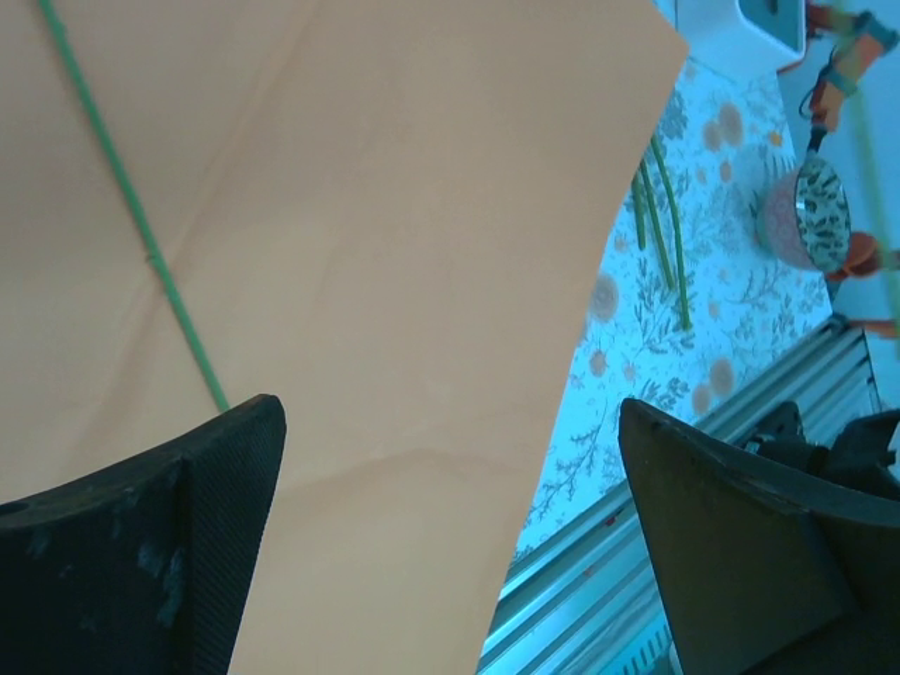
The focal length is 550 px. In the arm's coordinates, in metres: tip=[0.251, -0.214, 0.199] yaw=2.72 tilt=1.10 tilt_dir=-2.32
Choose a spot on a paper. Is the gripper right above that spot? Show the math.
Paper: at (395, 211)
Going straight down, the gripper lands at: (272, 408)
Gap right in the picture ~ 0.072 m
Gap up in the picture ~ 0.126 m
Picture right, in the arm's axes = (cos(yaw), sin(yaw)) = (cos(2.72), sin(2.72)) = (-0.912, 0.409)
Picture up, in the arm's axes = (-sin(yaw), cos(yaw)) = (-0.409, -0.912)
Move = gap right * picture right + gap up * picture up = 0.072 * (-0.912, 0.409) + 0.126 * (-0.409, -0.912) = (-0.117, -0.085) m
New position = tip + move = (0.251, -0.214) + (-0.117, -0.085) = (0.134, -0.299) m
Length of the move = sqrt((-0.117)**2 + (-0.085)**2) = 0.145 m
Lined up (within 0.02 m)? 0.145 >= 0.02, so no
